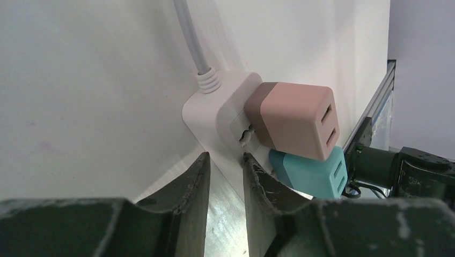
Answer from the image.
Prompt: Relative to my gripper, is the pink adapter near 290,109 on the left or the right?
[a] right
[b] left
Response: a

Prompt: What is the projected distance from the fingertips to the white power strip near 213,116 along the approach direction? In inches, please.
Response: 0.2 in.

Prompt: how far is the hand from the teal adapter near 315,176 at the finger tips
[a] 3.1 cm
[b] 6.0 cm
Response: b

